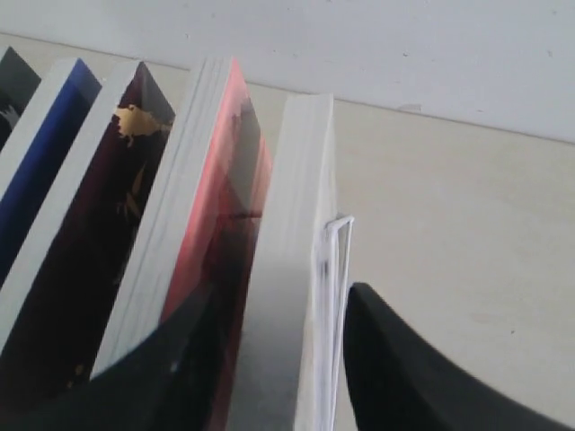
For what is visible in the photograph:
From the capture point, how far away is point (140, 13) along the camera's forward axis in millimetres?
418

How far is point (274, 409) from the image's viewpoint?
0.110m

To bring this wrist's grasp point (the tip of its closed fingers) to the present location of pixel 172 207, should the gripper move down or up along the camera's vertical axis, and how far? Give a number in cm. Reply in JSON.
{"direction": "up", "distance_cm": 2.8}

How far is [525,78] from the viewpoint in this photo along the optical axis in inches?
13.18

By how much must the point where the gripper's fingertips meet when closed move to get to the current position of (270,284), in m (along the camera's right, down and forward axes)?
(-0.004, -0.007, 0.004)

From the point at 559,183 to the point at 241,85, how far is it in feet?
0.971

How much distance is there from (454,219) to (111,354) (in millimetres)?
296

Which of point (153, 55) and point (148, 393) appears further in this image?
point (153, 55)

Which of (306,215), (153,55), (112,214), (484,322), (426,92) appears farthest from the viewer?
(153,55)

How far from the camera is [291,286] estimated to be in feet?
0.405

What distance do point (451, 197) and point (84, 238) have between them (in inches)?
11.55

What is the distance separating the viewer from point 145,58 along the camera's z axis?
0.479 m

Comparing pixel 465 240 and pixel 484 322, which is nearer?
pixel 484 322

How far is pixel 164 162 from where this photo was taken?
0.156 m

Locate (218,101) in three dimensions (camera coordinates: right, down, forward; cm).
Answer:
(-2.5, -3.6, 16.6)

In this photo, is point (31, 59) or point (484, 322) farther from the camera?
point (31, 59)

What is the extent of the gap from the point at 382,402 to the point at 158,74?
44.4 centimetres

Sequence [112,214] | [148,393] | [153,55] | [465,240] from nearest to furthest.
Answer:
[148,393]
[112,214]
[465,240]
[153,55]

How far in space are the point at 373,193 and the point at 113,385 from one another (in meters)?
0.325

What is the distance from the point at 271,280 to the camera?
125 mm

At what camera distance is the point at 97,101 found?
17.5 centimetres

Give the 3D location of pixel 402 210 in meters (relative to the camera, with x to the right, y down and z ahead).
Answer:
(0.097, 0.011, 0.365)

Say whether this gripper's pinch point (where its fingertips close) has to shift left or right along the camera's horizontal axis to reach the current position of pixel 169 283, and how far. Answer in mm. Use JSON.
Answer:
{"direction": "left", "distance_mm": 34}

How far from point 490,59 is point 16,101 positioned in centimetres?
30.8

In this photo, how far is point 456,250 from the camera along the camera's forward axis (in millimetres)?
344

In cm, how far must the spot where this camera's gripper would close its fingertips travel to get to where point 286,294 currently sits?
0.6

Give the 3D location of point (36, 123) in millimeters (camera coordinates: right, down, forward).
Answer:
(-96, -28, 173)
